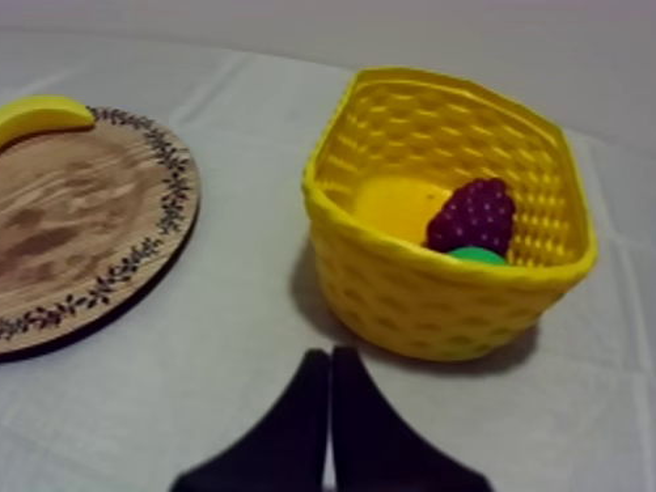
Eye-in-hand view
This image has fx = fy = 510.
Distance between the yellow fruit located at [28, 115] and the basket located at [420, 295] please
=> approx. 41.4 centimetres
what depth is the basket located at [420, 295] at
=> approx. 26.6 centimetres
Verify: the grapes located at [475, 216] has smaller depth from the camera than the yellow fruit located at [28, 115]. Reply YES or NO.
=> YES
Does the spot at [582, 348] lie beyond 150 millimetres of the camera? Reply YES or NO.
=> YES
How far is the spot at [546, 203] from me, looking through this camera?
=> approx. 37.2 centimetres
